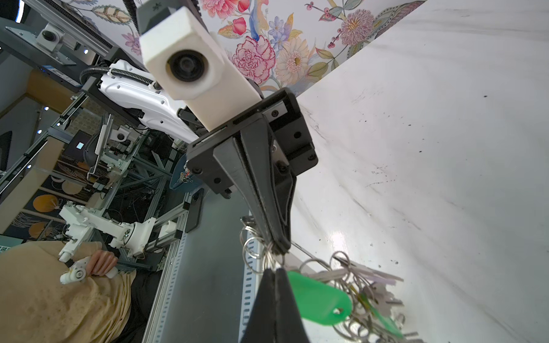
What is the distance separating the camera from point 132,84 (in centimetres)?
32.6

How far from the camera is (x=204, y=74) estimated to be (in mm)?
115

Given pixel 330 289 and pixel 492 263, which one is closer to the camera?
pixel 330 289

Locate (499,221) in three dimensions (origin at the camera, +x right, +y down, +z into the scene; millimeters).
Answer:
(264, 54, 245)

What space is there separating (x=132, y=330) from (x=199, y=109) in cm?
98.4

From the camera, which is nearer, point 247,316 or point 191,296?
point 247,316

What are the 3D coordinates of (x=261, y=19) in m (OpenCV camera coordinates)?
(-0.035, -0.393, 0.552)

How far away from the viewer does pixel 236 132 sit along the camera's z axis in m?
0.151

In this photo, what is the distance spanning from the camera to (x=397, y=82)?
0.424 m

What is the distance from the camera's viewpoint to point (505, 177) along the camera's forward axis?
257mm

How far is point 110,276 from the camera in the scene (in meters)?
0.860

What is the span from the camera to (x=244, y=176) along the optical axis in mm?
133

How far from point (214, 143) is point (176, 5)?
0.080 metres

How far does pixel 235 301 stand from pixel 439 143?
486 millimetres

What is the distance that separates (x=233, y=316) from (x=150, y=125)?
0.398 metres

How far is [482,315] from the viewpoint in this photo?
8.85 inches

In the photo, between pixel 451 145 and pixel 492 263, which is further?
pixel 451 145
